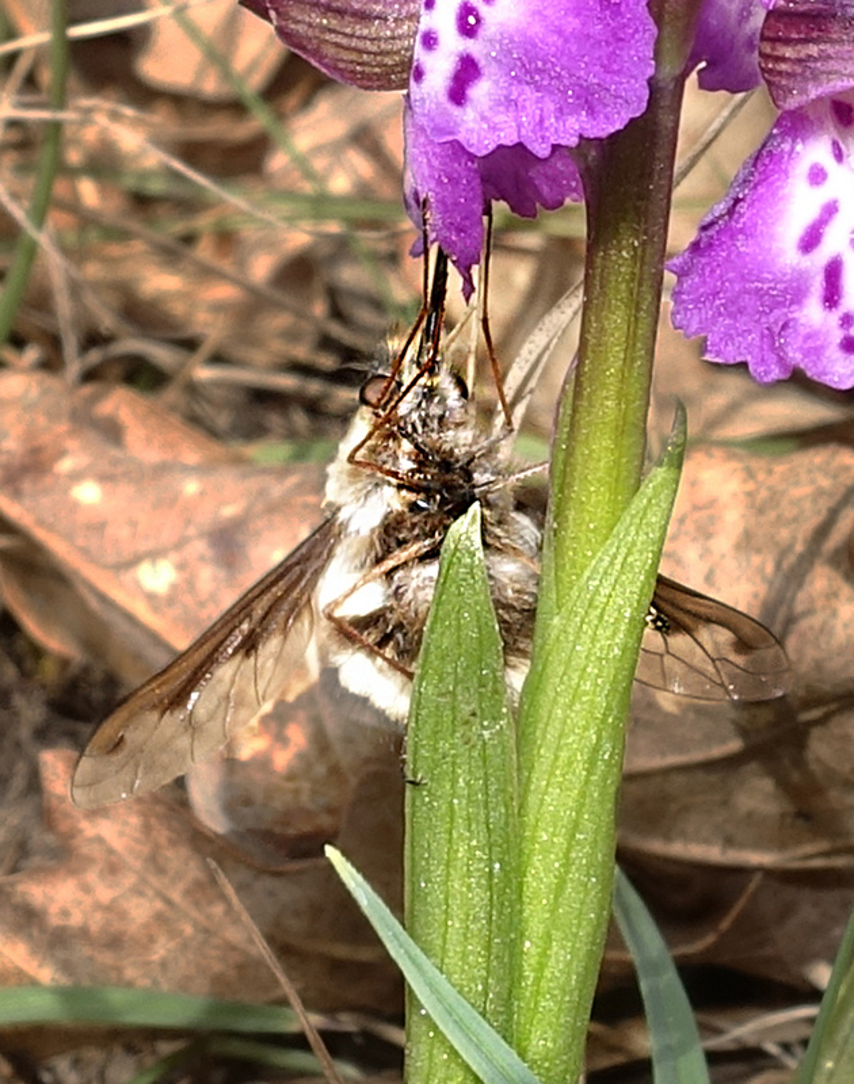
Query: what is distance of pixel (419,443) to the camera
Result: about 9.0 centimeters
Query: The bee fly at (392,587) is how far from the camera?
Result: about 9.2 centimeters
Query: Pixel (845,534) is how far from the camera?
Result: about 11.1 centimeters
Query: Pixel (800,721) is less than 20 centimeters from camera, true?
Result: yes
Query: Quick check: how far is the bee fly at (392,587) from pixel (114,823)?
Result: about 2.6 centimeters
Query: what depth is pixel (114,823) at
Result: about 11.2 centimeters
